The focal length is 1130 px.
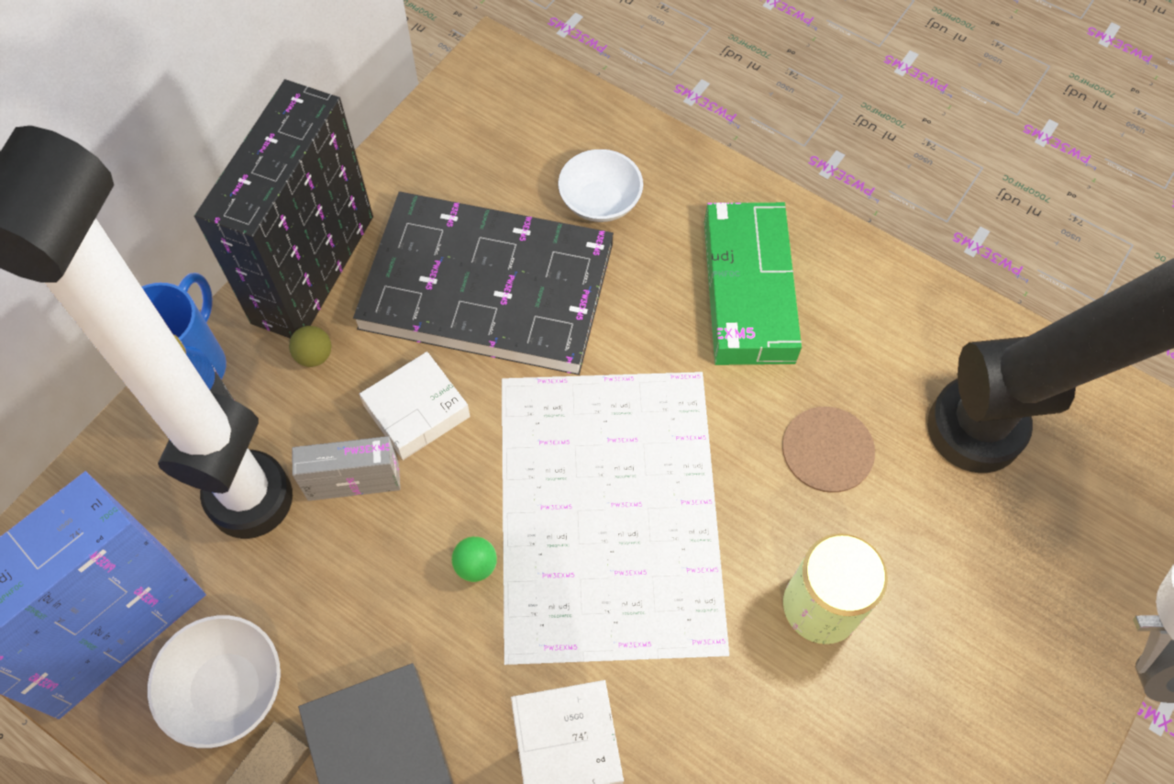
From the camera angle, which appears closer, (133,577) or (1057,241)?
(133,577)

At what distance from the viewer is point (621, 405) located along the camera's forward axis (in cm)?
117.2

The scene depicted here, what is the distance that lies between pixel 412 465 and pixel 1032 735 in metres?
0.637

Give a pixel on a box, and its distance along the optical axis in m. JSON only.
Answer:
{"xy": [751, 284], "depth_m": 1.192}

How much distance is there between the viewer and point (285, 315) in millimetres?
1150

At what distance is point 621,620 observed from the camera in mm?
1074

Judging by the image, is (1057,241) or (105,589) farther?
(1057,241)

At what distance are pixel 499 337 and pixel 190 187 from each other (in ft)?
1.476

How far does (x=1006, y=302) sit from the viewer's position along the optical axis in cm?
123.0

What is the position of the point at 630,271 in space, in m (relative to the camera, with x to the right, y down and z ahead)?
(0.048, -0.132, 1.243)

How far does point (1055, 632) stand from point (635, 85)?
1.736m

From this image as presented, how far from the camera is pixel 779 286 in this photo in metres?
1.191

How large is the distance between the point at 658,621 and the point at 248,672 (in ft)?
1.256

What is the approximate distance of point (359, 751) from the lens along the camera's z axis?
0.985 meters

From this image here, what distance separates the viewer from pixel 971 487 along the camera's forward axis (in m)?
1.136

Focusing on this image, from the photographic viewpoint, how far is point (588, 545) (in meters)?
1.106

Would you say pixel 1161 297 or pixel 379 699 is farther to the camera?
pixel 379 699

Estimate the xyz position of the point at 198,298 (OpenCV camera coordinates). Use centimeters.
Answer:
(-50.4, -12.1, 147.3)

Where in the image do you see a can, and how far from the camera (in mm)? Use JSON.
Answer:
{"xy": [835, 588], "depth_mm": 976}
